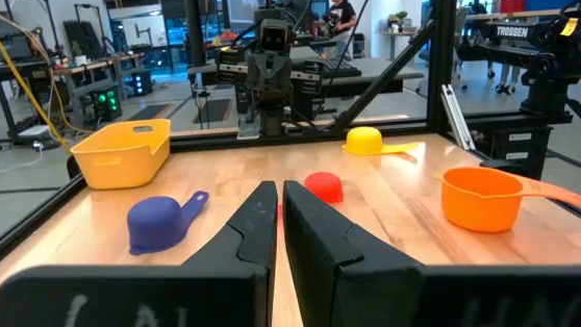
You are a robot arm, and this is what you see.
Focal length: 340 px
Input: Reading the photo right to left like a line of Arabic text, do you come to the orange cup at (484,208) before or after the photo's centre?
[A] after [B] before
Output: B
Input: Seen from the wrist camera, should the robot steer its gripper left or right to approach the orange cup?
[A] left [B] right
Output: B
